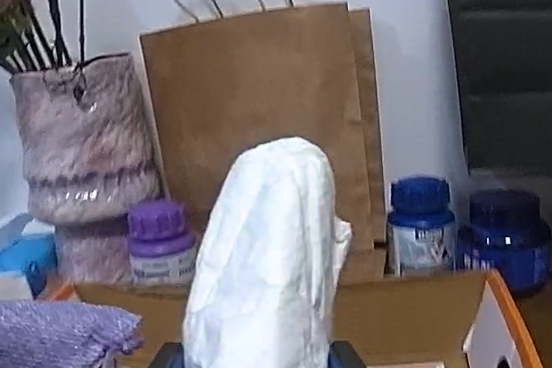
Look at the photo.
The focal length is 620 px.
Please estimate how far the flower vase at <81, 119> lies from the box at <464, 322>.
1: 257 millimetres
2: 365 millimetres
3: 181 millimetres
2
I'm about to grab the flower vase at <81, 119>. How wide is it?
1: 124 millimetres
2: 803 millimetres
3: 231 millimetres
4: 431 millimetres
1
